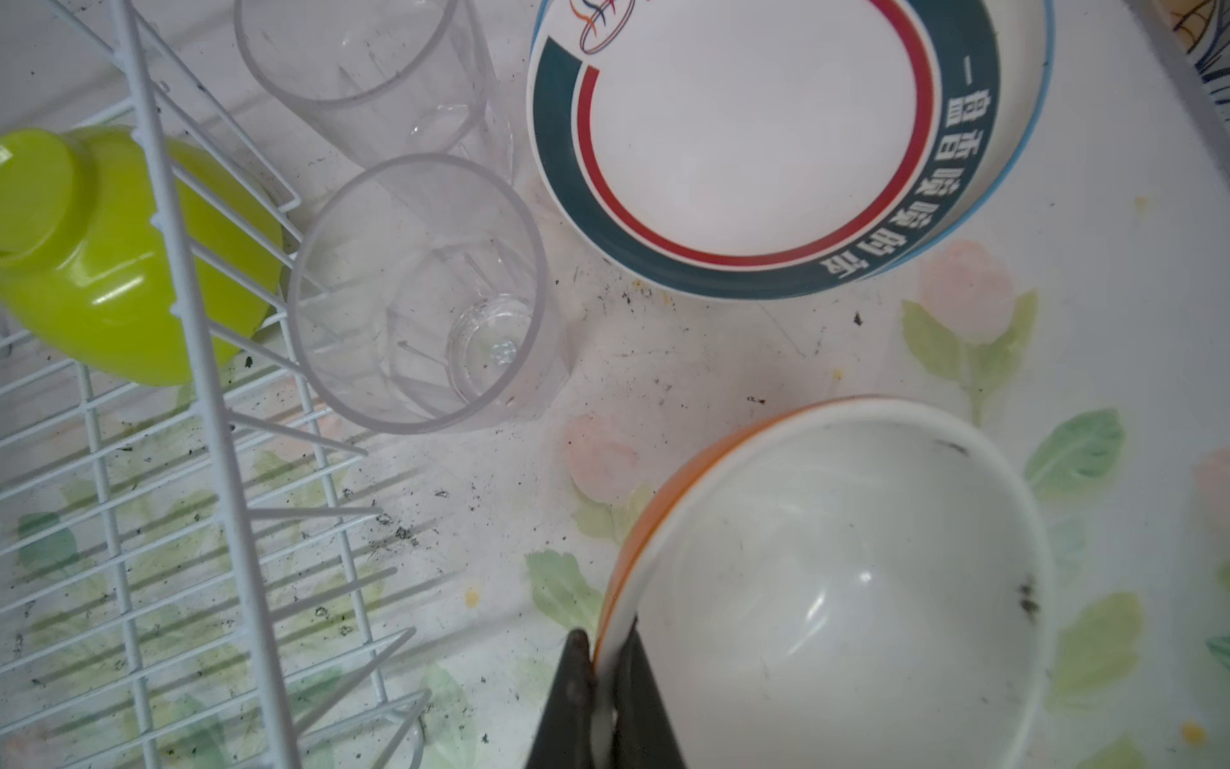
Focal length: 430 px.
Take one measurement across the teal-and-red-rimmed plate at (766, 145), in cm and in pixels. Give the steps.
Real size ~ 18.0 cm
Edges: (533, 149), (1020, 149)
Apparent size = 1020 - 533 = 487 px
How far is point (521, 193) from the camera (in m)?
0.230
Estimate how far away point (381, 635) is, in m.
0.211
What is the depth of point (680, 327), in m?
0.212
